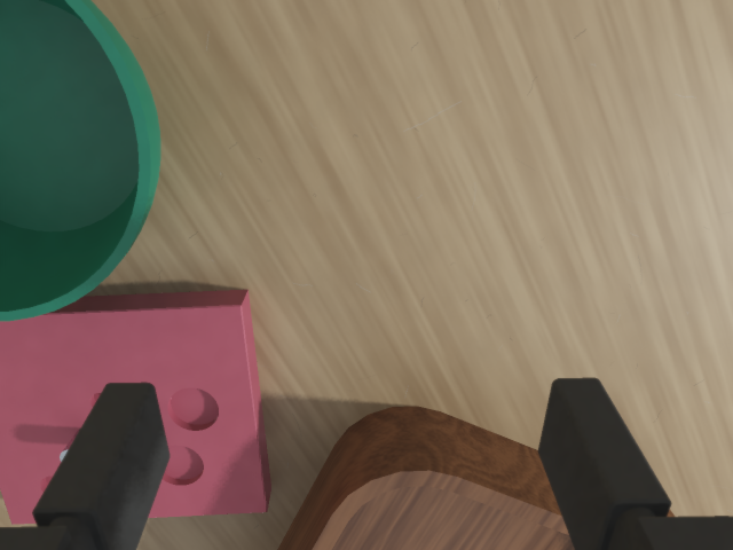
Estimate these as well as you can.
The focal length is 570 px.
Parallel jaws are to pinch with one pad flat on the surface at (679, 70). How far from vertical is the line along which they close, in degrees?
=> 0
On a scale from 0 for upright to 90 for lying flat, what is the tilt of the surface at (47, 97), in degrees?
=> 90
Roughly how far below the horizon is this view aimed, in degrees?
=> 69
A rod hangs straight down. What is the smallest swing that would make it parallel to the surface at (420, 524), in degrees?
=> 90
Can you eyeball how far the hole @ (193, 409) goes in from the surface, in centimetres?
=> 0.4
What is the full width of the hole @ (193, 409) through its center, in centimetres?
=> 2.0
